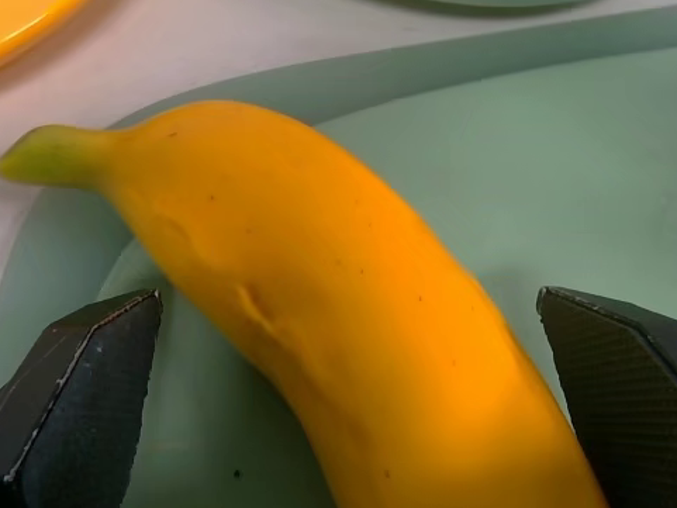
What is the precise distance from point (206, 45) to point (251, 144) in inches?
2.64

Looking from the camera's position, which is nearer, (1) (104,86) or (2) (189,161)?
(2) (189,161)

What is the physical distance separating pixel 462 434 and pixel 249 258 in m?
0.041

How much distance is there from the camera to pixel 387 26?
16.0cm

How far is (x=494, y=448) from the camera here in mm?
74

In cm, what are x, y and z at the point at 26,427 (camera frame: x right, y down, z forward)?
(-3.4, 1.9, 5.8)

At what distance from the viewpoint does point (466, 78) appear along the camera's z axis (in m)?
0.154

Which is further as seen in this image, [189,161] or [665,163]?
[665,163]

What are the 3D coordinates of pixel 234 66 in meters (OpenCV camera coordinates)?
(-0.028, -0.050, 0.145)

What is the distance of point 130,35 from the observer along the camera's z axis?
0.471ft

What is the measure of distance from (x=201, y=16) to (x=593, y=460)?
0.460 feet

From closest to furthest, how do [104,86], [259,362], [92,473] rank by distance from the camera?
[92,473] < [259,362] < [104,86]

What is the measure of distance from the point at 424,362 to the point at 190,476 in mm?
46

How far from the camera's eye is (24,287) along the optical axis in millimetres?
107

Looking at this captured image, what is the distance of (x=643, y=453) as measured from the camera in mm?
73

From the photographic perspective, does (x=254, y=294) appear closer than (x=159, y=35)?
Yes

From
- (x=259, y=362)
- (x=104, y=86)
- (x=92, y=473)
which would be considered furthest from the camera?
(x=104, y=86)

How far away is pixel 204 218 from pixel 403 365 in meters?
0.040

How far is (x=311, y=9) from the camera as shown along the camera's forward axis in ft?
0.520

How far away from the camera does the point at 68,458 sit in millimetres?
63

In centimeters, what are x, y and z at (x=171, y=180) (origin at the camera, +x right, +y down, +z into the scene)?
(-2.9, -1.3, 9.5)

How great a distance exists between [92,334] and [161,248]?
0.025 metres

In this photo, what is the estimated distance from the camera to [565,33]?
17.0 centimetres
